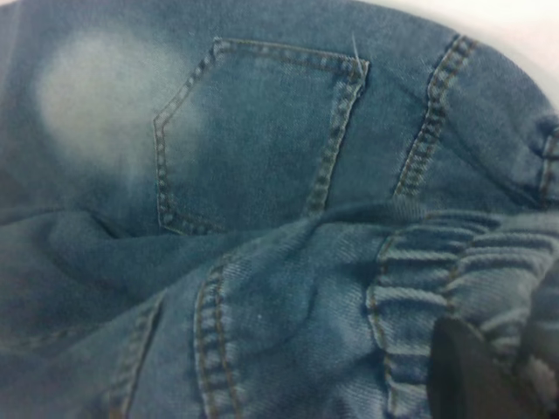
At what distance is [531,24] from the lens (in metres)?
0.26

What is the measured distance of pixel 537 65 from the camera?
10.14 inches

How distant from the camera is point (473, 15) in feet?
0.90

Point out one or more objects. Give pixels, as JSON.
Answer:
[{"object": "stitched patch pocket", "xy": [253, 131]}, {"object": "waistband", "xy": [436, 279]}]

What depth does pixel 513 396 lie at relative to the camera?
0.09m

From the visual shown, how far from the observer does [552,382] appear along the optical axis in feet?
0.31
